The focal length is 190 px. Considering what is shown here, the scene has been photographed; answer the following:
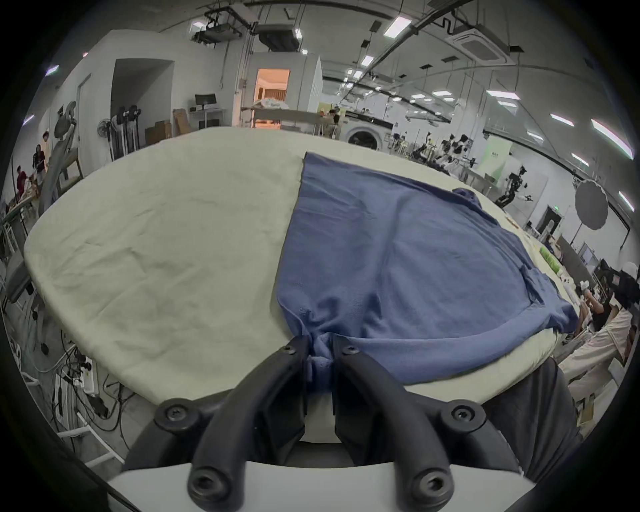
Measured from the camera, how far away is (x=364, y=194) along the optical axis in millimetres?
313

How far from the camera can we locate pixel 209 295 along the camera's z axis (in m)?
0.125

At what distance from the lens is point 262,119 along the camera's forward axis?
1.785 m

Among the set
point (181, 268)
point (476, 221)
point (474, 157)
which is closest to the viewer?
point (181, 268)

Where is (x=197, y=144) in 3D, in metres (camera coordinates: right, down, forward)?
(-0.392, -0.355, 0.448)

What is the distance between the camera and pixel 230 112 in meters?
4.538

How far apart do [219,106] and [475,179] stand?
8600 mm

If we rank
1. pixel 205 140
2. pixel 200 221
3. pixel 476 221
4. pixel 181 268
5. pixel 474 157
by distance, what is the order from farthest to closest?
pixel 474 157
pixel 205 140
pixel 476 221
pixel 200 221
pixel 181 268

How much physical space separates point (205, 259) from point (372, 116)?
2.342m

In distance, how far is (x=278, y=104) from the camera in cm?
169.4

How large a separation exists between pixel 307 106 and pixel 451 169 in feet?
16.647

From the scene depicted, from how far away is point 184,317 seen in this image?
108mm

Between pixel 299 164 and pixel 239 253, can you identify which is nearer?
pixel 239 253

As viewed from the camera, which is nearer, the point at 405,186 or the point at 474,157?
the point at 405,186

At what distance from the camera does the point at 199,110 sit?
11.733 feet

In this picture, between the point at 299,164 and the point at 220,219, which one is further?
the point at 299,164

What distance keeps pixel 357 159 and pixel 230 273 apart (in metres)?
0.567

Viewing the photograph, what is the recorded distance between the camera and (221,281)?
0.448 ft

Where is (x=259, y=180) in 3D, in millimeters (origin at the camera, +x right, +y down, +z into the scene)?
(-99, -123, 279)

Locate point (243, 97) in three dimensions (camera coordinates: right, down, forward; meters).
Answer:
(-2.694, -5.565, 4.694)

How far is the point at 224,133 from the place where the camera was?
653 mm

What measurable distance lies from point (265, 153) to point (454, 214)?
488 millimetres

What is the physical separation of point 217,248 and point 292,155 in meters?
0.380
